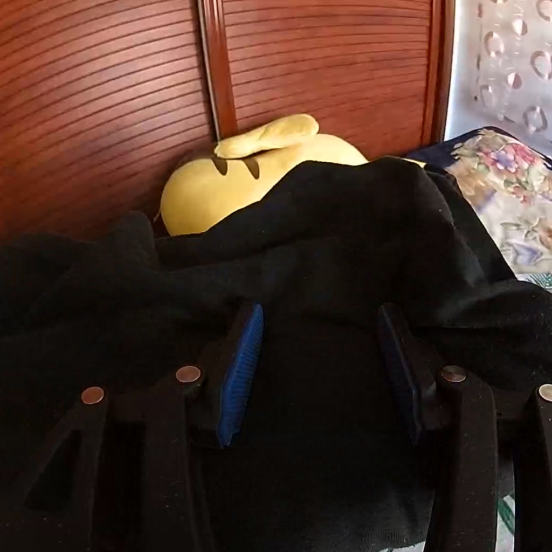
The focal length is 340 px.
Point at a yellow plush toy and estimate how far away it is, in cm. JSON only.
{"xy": [209, 187], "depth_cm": 54.9}
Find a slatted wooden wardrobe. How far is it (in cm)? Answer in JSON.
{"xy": [102, 19], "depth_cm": 44.5}
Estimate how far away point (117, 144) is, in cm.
60.2
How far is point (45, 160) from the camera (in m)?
0.51
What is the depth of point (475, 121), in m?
1.84
